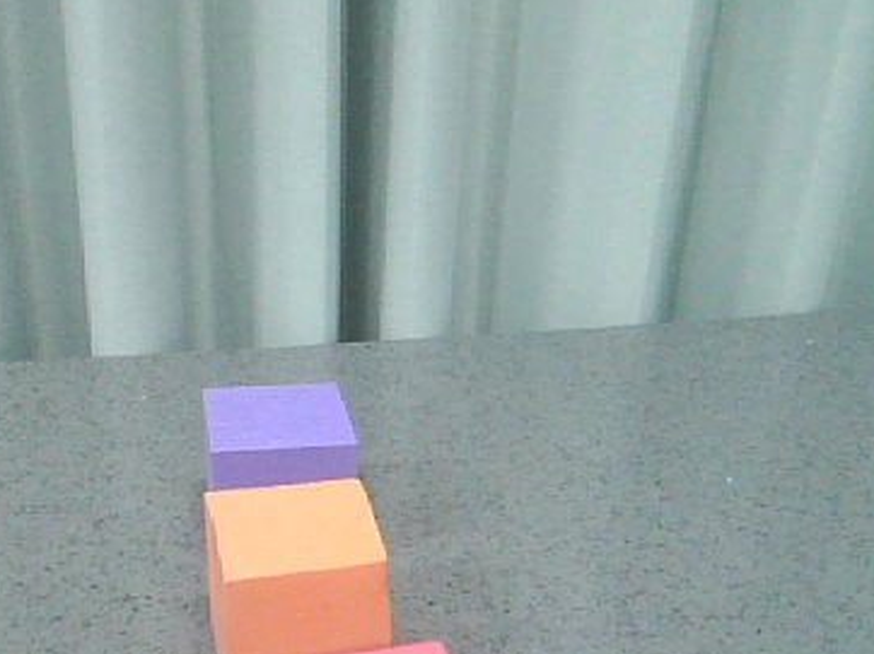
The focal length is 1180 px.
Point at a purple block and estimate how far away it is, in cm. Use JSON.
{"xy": [274, 435], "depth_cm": 48.9}
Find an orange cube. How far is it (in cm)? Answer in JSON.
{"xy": [300, 556], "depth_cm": 40.8}
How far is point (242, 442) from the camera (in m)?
0.482
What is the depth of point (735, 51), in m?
0.731
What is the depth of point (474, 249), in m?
0.752
